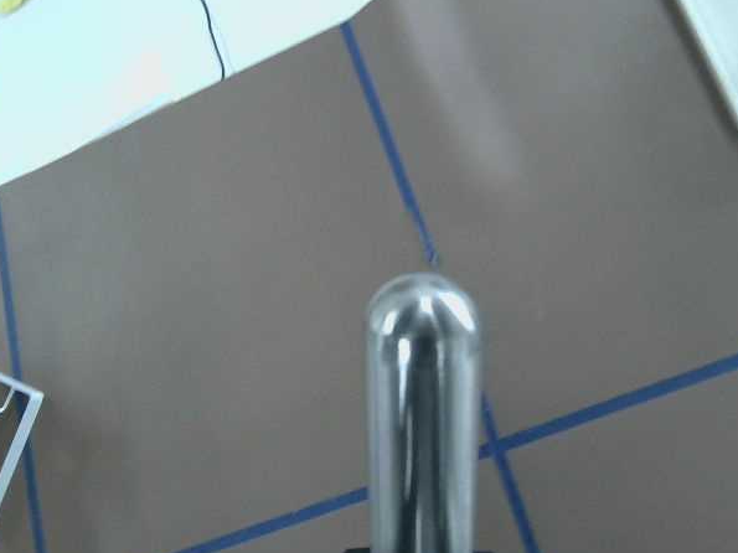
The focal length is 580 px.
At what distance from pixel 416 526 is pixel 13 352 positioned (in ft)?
1.870

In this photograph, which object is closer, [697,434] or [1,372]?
[697,434]

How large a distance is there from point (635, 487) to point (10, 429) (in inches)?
20.71

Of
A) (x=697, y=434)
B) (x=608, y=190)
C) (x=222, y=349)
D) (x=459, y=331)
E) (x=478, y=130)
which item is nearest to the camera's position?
(x=459, y=331)

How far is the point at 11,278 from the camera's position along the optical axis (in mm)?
577

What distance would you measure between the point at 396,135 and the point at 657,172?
21.4 centimetres

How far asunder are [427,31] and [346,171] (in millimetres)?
143

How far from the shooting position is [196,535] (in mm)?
480

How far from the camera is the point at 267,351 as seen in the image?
0.514 m

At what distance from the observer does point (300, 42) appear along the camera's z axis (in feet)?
1.807

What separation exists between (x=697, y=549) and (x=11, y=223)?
0.665 meters

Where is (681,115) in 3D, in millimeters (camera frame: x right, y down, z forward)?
(251, -129, 458)

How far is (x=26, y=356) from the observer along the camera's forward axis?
0.560 m

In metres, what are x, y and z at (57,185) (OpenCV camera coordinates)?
(-0.314, -0.092, 0.586)

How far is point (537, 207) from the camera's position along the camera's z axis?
18.19 inches

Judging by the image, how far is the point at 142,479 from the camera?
50.4 centimetres

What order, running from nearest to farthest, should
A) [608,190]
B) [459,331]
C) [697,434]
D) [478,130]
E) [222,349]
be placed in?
1. [459,331]
2. [697,434]
3. [608,190]
4. [478,130]
5. [222,349]

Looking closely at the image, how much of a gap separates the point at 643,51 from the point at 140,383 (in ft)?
1.734

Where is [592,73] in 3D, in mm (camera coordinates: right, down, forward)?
(188, -171, 482)

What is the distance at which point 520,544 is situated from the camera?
41.6 centimetres

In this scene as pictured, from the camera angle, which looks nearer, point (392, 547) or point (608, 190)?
point (392, 547)

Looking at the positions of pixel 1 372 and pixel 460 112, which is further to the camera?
pixel 1 372

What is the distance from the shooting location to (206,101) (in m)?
0.567
